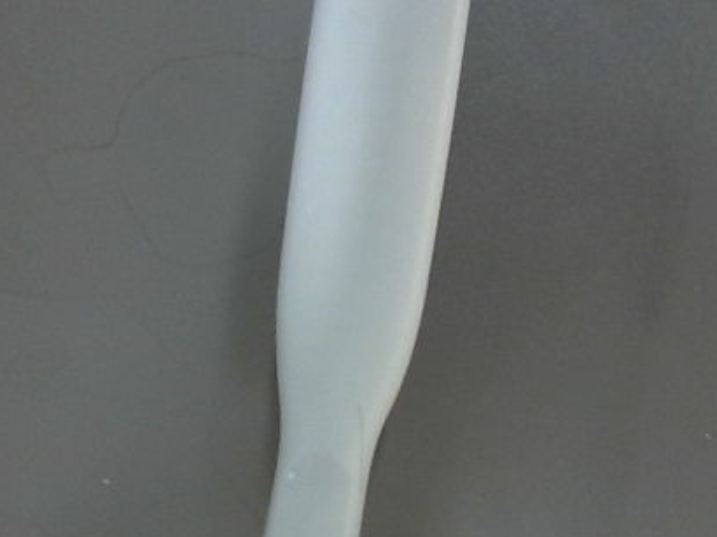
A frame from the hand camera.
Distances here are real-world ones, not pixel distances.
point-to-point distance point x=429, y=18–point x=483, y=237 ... 0.079 m
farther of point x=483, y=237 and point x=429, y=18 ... point x=483, y=237
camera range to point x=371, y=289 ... 0.205 m
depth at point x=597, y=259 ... 0.255 m
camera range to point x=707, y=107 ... 0.252 m
